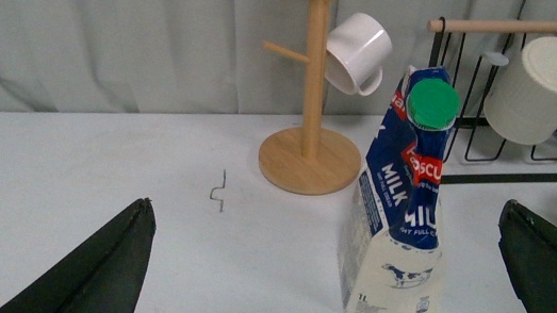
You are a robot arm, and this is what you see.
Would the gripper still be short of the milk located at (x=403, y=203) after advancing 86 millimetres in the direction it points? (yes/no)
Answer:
Yes.
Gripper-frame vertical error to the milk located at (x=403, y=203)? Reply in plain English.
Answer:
I'd say 120 millimetres down.
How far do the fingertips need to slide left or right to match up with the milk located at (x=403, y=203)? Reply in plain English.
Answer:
It's 72 millimetres to the right.
